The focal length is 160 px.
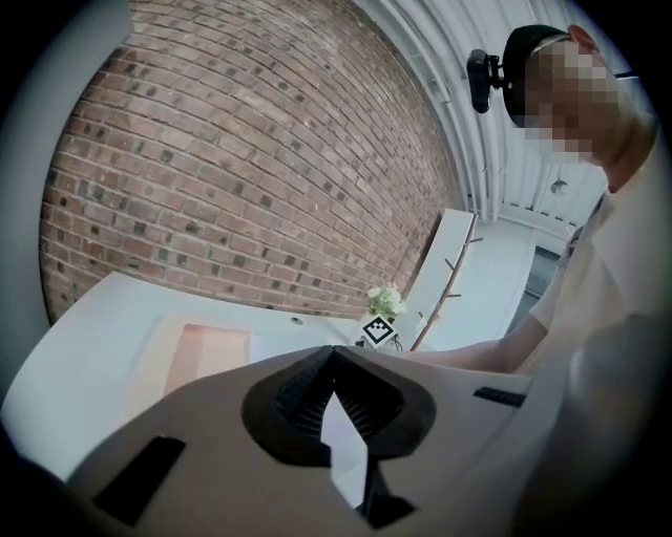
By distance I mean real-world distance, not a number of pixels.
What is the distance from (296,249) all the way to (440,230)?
4.302ft

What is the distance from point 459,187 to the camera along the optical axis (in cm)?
152.5

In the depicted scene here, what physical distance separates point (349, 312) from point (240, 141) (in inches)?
40.39

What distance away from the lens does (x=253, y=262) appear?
0.57 meters

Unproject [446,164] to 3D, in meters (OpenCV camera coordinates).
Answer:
(1.103, -1.025, 1.181)

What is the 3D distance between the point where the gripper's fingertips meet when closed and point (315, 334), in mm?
585

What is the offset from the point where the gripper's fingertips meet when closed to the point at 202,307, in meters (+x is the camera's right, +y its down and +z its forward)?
(-0.446, 0.077, 0.322)

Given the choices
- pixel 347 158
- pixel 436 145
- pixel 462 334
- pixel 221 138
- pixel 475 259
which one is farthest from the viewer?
pixel 475 259

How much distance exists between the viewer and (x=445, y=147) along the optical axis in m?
1.09

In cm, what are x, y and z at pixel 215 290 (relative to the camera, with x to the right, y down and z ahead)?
(-44.0, 7.9, 51.1)

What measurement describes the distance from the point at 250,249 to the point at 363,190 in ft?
1.96

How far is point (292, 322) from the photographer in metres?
0.65

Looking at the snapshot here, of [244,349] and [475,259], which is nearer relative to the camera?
[244,349]

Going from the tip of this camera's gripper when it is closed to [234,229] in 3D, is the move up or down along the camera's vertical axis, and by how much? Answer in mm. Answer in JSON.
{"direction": "up", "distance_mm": 191}

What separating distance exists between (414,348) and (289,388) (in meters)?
1.12

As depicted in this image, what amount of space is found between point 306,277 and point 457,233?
131.4cm

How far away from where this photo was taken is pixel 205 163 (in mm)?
355

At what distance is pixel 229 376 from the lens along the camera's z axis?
0.06 meters

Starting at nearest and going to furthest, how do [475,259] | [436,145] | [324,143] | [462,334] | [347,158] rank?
[324,143], [347,158], [436,145], [462,334], [475,259]

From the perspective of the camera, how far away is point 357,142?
2.032 feet

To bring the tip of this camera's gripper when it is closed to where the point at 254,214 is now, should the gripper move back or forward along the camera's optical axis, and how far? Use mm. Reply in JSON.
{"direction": "forward", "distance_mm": 399}

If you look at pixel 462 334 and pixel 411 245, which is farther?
pixel 462 334

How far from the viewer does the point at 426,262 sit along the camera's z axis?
50.72 inches

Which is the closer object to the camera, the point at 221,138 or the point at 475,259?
the point at 221,138

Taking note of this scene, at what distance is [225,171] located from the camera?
0.40 metres

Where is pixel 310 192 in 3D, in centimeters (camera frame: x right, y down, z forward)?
(-9.3, -30.8, 59.6)

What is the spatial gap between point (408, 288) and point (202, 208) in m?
1.62
